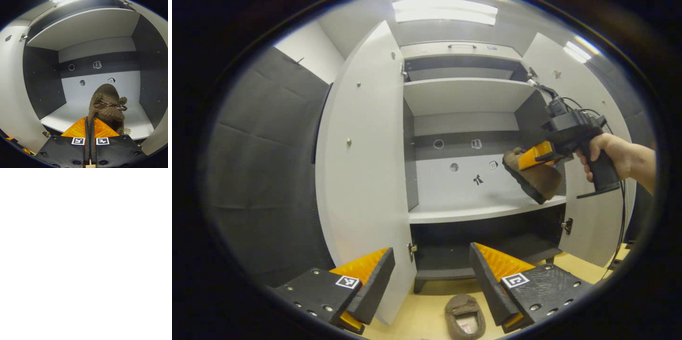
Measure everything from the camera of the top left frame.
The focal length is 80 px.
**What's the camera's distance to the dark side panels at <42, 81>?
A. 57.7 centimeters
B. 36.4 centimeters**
B. 36.4 centimeters

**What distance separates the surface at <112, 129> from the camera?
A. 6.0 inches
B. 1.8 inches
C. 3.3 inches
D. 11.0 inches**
C. 3.3 inches

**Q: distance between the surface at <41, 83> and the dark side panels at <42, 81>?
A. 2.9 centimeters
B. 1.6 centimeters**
B. 1.6 centimeters

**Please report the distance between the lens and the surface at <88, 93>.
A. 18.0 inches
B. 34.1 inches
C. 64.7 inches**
A. 18.0 inches

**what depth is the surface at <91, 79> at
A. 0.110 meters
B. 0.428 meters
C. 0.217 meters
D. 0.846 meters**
B. 0.428 meters

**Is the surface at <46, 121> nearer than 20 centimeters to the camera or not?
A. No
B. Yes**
A. No

